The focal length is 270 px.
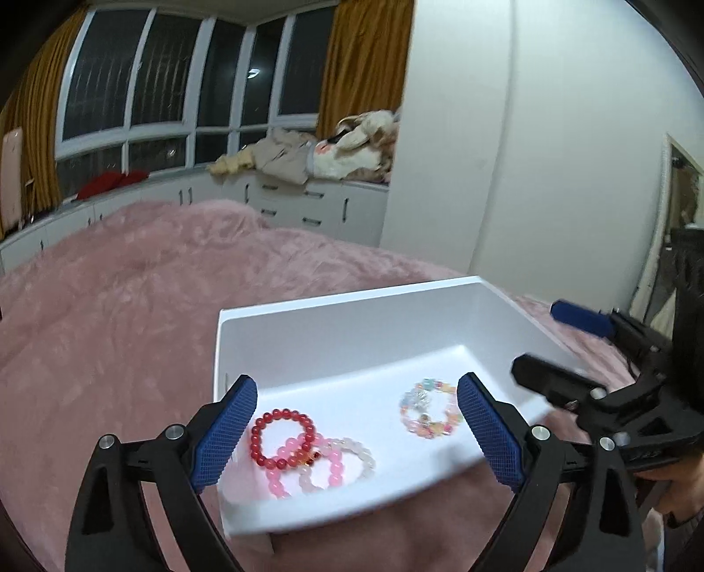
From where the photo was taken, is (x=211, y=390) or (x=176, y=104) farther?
(x=176, y=104)

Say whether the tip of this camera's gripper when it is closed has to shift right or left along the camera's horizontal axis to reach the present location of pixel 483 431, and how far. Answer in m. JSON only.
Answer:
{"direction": "right", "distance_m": 0.048}

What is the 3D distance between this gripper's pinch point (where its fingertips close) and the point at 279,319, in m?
0.121

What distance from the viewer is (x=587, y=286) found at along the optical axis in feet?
2.842

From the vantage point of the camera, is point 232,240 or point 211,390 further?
point 232,240

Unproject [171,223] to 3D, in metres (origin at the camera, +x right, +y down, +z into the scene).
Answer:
(-0.409, -0.179, 0.486)

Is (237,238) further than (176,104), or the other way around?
(176,104)

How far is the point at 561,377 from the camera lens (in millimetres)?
98

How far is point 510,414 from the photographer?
0.078 metres

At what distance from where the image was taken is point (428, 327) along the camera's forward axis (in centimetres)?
30.1

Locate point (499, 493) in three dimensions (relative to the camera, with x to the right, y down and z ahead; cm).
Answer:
(12.7, 16.6, 16.9)

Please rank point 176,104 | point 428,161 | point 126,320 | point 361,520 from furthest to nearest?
point 176,104 → point 428,161 → point 126,320 → point 361,520

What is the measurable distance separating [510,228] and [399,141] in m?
0.561

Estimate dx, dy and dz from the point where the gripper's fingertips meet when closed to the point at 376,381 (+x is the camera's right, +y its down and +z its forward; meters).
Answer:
(0.024, 0.052, 0.161)

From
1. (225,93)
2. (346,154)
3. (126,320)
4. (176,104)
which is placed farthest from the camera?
(225,93)

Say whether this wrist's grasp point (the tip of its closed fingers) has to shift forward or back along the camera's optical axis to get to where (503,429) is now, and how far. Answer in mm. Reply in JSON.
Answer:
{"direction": "back", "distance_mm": 58}

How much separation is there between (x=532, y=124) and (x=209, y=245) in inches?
45.53

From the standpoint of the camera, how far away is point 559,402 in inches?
3.69

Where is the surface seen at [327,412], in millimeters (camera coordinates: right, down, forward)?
(-28, 109, 254)

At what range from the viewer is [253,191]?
1.665 m

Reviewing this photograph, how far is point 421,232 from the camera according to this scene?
101.5 centimetres

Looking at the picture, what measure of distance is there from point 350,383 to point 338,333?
66mm

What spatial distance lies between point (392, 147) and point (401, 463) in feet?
4.542

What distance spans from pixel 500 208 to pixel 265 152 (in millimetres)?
1416

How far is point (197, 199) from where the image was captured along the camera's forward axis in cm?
162.0

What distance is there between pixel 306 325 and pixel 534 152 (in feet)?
3.554

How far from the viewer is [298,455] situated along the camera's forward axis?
8.06 inches
